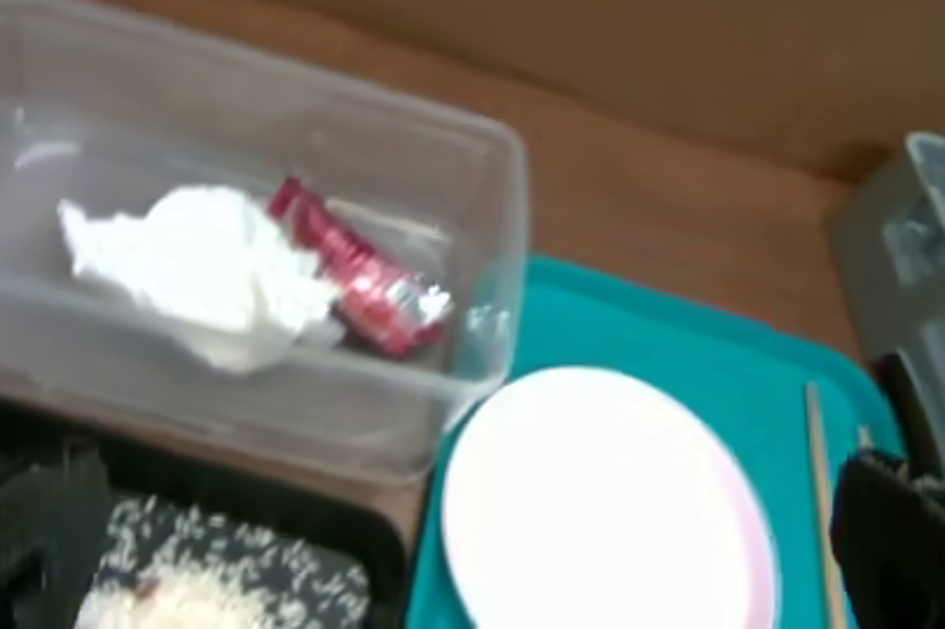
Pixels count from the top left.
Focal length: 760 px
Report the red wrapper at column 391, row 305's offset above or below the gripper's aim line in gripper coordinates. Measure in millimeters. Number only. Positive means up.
-174
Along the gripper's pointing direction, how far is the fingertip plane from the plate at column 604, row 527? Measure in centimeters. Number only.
23
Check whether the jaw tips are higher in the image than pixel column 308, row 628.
yes
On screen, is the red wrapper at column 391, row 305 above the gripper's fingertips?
yes
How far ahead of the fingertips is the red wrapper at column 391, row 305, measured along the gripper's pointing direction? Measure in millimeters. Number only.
306
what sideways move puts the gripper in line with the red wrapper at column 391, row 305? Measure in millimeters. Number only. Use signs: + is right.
-49
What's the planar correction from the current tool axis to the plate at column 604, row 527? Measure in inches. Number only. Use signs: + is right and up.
3, -10
